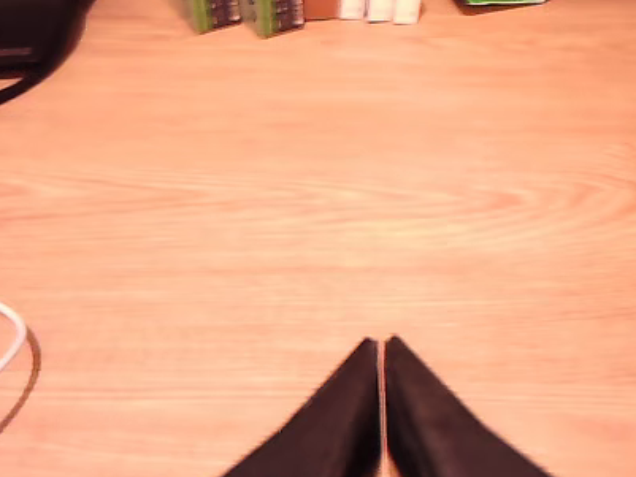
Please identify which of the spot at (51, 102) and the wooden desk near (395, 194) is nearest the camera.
wooden desk near (395, 194)
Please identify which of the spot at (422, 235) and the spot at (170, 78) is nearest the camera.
spot at (422, 235)
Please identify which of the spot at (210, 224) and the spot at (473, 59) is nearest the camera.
spot at (210, 224)
